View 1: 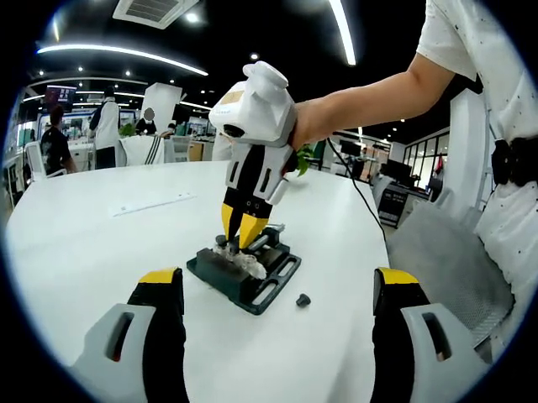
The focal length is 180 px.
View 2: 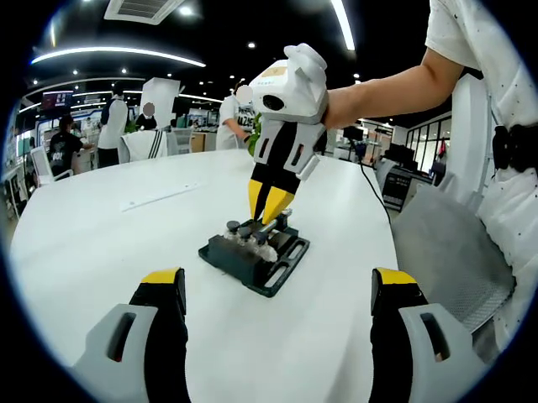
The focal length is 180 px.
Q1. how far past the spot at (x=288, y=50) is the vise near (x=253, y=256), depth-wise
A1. Approximately 0.078 meters.

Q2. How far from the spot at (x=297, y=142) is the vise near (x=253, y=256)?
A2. Approximately 0.150 meters.

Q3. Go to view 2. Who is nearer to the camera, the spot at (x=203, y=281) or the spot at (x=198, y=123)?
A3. The spot at (x=203, y=281).

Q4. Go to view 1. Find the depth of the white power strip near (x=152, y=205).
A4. Approximately 0.414 meters.

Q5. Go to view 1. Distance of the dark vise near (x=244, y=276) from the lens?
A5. Approximately 0.197 meters.

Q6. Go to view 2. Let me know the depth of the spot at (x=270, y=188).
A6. Approximately 0.224 meters.

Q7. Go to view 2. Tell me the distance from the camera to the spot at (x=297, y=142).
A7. Approximately 0.196 meters.

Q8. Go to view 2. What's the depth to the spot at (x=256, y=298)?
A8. Approximately 0.202 meters.

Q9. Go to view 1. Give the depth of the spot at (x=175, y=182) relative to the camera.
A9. Approximately 0.647 meters.

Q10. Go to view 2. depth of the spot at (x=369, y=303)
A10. Approximately 0.194 meters.

